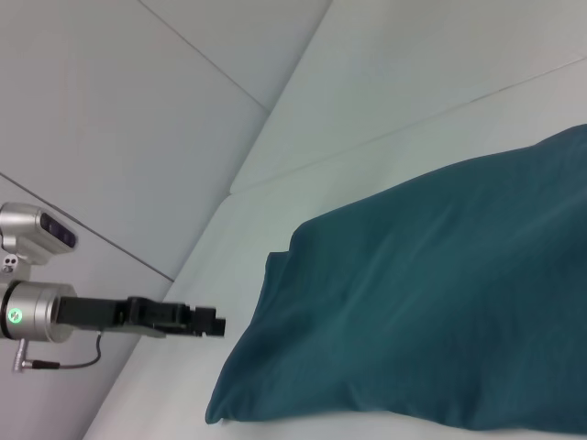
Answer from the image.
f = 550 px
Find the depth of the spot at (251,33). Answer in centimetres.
about 111.8 centimetres
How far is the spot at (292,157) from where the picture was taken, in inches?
about 34.0 inches
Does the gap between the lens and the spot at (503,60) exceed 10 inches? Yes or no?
yes
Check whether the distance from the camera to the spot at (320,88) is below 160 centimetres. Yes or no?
yes
